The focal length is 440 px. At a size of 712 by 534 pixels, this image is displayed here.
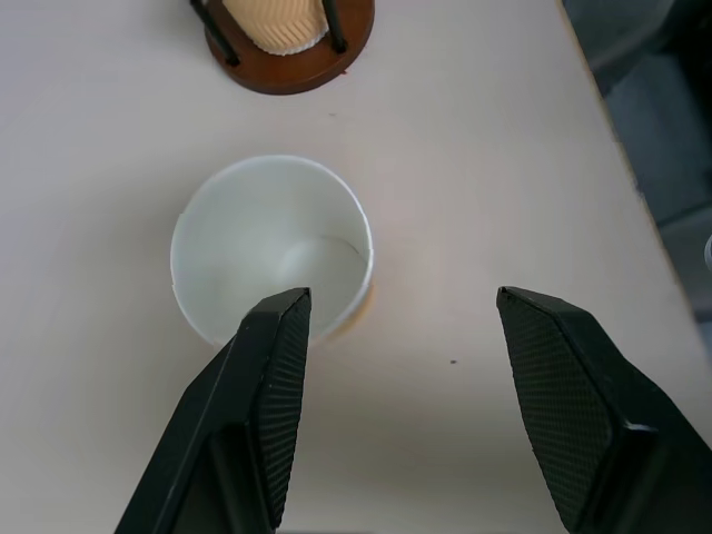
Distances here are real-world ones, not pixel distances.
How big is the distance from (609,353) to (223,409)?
60mm

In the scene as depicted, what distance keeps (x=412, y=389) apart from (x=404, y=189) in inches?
4.14

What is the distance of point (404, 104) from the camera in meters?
0.25

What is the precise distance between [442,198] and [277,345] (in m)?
0.18

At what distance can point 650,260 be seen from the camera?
0.711 ft

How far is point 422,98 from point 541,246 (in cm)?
10.4

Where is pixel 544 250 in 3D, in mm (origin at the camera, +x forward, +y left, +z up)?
(223, -96, 9)

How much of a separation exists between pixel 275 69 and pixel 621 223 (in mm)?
206

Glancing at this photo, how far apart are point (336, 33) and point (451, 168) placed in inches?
3.73

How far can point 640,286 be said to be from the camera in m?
0.21

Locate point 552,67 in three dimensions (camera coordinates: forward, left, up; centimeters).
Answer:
(24.1, -10.8, 11.2)

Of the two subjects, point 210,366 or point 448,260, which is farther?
point 448,260

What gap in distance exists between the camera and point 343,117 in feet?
0.82

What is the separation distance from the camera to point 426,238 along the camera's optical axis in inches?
9.12

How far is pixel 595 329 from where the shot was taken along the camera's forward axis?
7.4 cm

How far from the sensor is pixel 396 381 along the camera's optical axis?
8.61 inches

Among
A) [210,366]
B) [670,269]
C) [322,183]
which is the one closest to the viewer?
[210,366]

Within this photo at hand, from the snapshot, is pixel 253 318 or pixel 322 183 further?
pixel 322 183

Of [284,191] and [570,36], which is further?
[570,36]

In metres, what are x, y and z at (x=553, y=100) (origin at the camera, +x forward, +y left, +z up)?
(0.237, -0.107, 0.092)

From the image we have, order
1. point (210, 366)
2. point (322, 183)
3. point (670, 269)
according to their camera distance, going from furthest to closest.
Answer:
point (670, 269)
point (322, 183)
point (210, 366)

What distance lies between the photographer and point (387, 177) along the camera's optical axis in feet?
0.79

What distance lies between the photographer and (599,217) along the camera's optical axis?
22.4 cm
